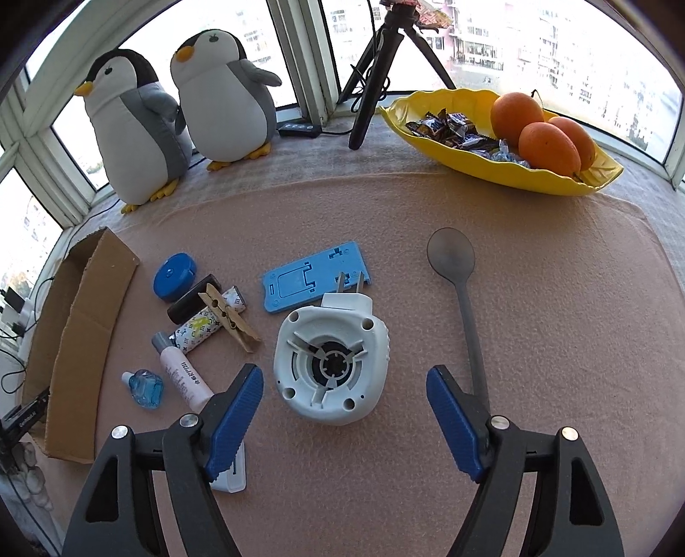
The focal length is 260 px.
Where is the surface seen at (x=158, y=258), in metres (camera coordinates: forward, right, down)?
(0.249, -0.213, -0.046)

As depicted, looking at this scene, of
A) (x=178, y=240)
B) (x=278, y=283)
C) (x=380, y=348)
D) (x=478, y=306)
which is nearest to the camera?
(x=380, y=348)

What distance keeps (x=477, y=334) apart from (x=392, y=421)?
74 millimetres

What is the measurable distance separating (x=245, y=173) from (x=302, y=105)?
0.14m

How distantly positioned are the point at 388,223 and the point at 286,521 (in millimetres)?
229

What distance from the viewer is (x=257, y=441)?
0.14 m

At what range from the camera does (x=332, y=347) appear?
130 mm

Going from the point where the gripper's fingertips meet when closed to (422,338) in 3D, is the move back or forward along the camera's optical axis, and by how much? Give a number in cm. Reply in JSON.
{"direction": "forward", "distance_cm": 3.0}

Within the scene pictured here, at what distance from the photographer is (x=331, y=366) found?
0.424 feet

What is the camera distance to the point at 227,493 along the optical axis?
0.412ft

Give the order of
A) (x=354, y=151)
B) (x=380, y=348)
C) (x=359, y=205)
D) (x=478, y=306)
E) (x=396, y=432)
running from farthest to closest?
1. (x=354, y=151)
2. (x=359, y=205)
3. (x=478, y=306)
4. (x=396, y=432)
5. (x=380, y=348)

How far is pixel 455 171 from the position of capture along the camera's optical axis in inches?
9.26

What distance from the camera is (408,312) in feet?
0.56

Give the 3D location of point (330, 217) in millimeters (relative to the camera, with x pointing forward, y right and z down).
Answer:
(225, -12, -71)

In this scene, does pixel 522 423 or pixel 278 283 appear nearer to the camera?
pixel 522 423

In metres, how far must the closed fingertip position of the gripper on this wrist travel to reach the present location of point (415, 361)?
0.05

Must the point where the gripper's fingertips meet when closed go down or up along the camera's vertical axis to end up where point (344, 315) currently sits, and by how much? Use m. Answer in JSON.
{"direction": "up", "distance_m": 0.028}

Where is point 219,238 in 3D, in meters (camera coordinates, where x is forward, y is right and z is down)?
(0.240, -0.125, -0.060)

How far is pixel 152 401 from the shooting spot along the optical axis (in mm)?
155

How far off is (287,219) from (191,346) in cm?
14.0

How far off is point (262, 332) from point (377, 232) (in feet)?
0.39

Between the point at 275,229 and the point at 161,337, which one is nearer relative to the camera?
the point at 161,337

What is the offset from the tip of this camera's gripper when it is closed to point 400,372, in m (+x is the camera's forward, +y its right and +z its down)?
(0.023, 0.033, 0.008)

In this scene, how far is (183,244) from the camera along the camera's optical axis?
25.0 cm

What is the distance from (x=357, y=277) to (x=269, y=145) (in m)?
0.27

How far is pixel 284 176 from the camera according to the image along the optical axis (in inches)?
10.89

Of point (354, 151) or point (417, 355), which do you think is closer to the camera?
point (417, 355)
